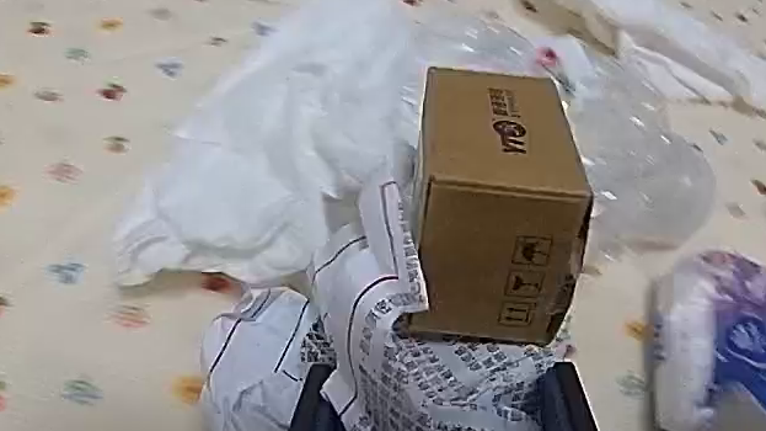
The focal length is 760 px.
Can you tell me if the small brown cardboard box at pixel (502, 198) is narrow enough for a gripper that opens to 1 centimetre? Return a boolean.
false

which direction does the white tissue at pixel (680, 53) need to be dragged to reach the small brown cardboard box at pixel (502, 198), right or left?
left

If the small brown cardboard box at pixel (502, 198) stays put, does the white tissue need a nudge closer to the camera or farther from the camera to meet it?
closer

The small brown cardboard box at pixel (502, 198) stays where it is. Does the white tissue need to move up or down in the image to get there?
down

